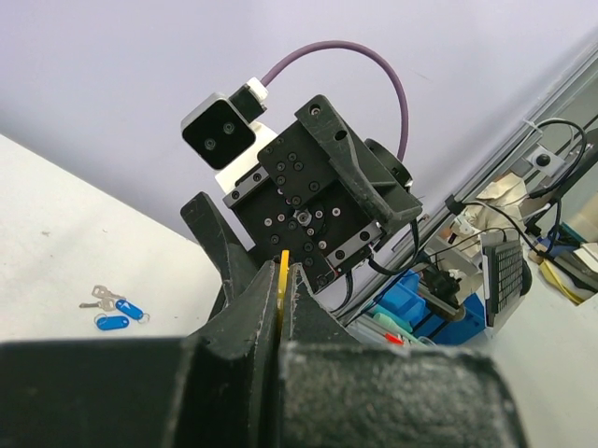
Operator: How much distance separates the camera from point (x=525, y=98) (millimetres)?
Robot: 664
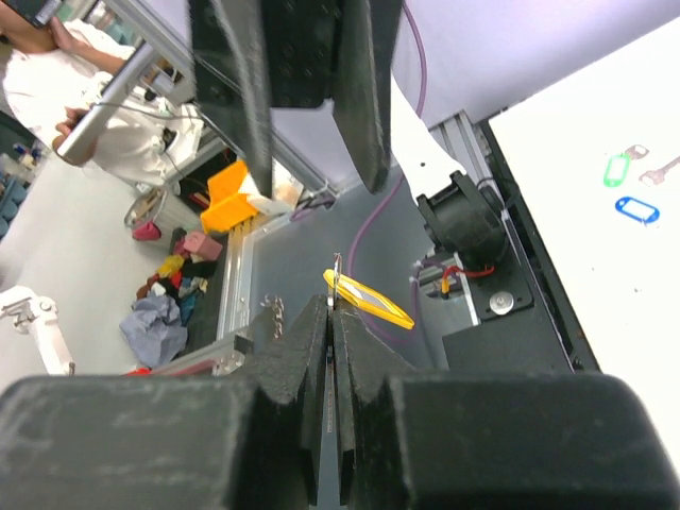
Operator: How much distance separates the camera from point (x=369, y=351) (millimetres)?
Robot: 94
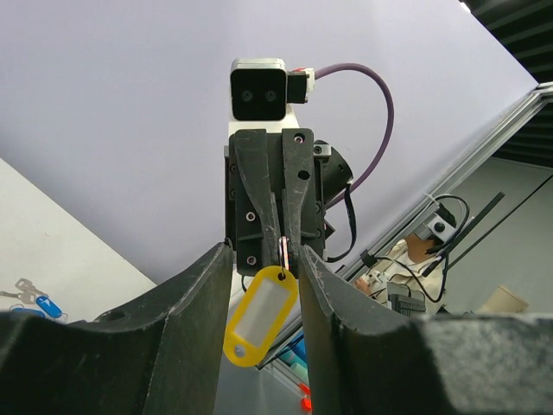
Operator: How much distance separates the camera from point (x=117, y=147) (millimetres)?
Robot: 797
